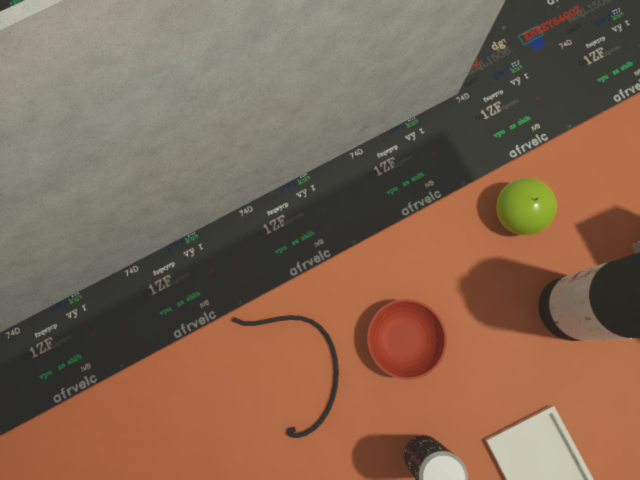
Prompt: If I drew a straight line from the bowl at pixel (407,339) to the surface at (314,0), how long would it be? Use a full sentence.
Response: The distance of the bowl at pixel (407,339) from the surface at (314,0) is about 521 millimetres.

Prompt: Please determine how far apart the can at pixel (432,460) and the surface at (558,182) are. Use a full sentence.
Response: A string stretched from the can at pixel (432,460) to the surface at (558,182) would measure 436 millimetres.

Prompt: what is distance of the bowl at pixel (407,339) to the camera
Use a full sentence.
Response: The distance from the camera to the bowl at pixel (407,339) is 779 millimetres.

Prompt: which of the can at pixel (432,460) and the surface at (610,153) does the camera see from farther away
Use a full sentence.
Response: Of the can at pixel (432,460) and the surface at (610,153), the more distant from the viewpoint is the surface at (610,153).

